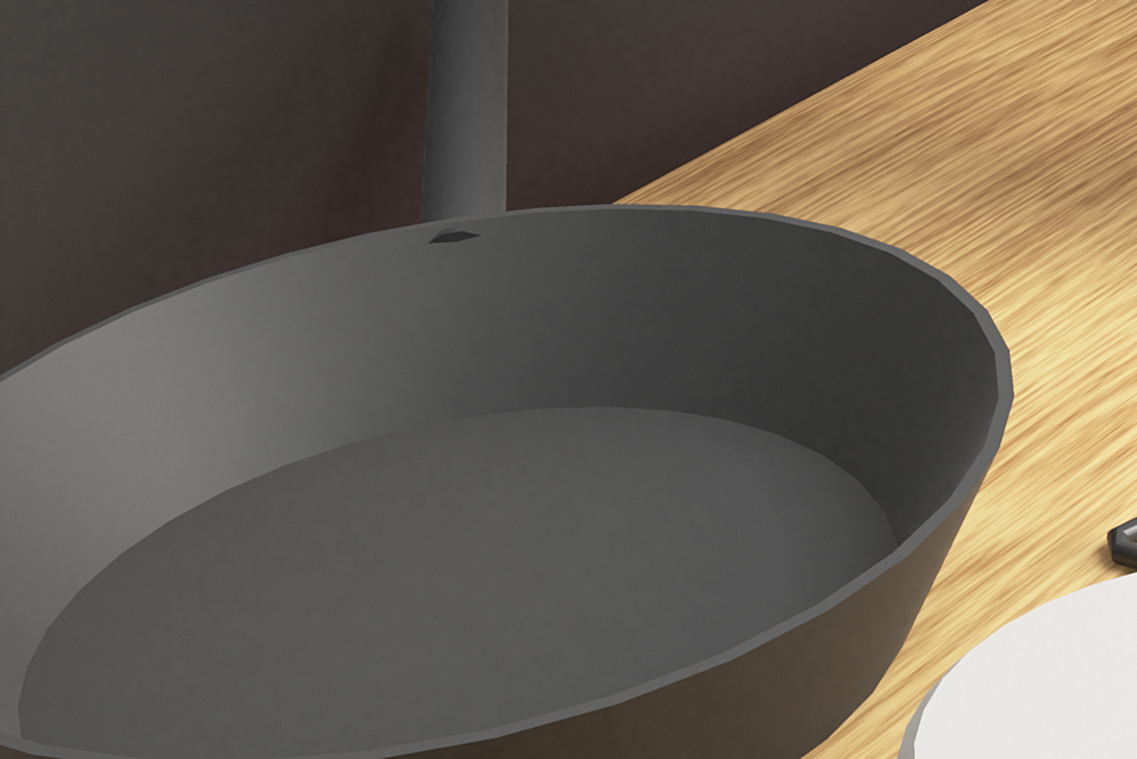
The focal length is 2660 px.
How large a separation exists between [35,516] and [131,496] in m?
0.03

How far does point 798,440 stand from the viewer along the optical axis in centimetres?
60.1

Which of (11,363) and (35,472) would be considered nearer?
(35,472)

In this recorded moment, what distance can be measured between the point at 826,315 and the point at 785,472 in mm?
38

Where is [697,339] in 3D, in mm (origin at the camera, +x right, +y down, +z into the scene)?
(30, -9, 625)

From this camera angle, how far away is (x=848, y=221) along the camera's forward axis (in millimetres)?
725

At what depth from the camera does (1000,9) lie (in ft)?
2.85

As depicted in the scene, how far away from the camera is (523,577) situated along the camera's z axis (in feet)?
1.86

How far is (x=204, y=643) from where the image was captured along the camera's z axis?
1.848ft

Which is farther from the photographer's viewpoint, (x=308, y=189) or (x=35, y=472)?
(x=308, y=189)

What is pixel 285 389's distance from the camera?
0.64 meters

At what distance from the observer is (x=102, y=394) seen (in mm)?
619

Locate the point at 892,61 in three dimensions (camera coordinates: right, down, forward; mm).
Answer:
(102, -100, 838)

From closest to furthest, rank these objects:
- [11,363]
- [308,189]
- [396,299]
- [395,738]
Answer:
[395,738] → [396,299] → [11,363] → [308,189]

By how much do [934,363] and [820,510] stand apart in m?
0.04

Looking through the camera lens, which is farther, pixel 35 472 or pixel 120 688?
pixel 35 472

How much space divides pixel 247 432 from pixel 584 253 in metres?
0.09

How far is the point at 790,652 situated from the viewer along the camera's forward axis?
45.5 centimetres

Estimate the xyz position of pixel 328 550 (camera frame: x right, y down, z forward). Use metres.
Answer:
(-0.053, 0.038, 0.592)

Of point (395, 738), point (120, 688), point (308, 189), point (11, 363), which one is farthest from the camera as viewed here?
point (308, 189)

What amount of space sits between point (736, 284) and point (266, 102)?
21.6 cm

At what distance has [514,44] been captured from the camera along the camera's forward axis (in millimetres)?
851

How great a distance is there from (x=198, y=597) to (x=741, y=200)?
23.6 cm
